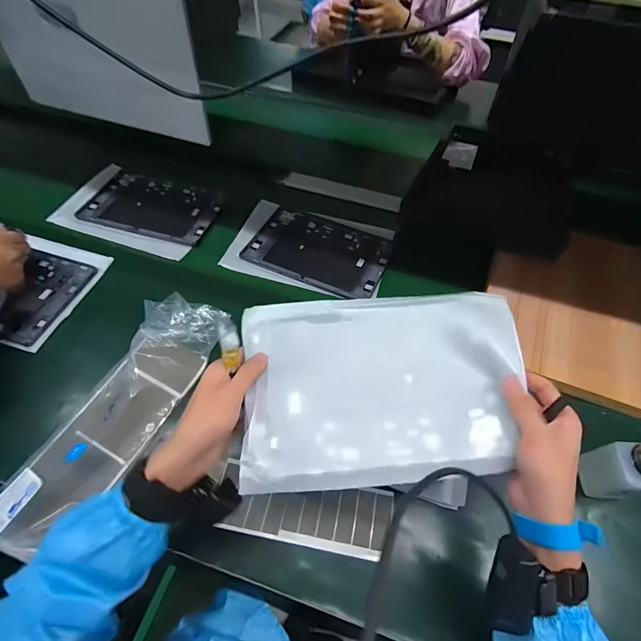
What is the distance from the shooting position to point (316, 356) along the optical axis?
372 mm

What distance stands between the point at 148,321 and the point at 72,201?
39.3cm

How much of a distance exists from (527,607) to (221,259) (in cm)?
63.2

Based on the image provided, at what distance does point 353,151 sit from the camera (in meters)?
0.811

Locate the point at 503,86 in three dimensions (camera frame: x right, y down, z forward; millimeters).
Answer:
(416, -525, 843)

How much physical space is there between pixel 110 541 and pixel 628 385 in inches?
25.91

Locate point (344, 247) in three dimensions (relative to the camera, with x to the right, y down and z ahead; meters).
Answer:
(0.048, -0.137, 0.706)

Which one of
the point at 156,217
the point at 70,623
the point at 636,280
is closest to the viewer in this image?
the point at 70,623

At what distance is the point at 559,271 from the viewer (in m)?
0.623

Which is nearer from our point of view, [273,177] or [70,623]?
[70,623]

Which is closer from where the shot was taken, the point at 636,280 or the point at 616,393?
the point at 616,393

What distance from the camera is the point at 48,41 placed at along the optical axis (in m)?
0.712

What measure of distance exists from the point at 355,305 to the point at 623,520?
427 millimetres

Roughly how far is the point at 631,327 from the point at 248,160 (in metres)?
0.776

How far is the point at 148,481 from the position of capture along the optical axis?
31.5 cm

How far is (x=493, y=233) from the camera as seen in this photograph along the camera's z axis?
0.733 metres

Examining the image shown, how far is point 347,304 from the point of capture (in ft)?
1.279

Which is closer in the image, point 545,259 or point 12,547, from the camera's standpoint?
point 12,547

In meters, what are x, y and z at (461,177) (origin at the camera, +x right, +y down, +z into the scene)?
(0.302, -0.299, 0.776)

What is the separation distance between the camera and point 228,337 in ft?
1.126

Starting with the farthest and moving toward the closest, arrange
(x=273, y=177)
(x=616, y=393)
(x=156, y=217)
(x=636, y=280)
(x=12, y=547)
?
(x=273, y=177)
(x=156, y=217)
(x=636, y=280)
(x=616, y=393)
(x=12, y=547)

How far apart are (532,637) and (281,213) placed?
0.719m

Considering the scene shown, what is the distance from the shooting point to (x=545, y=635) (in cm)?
25.9
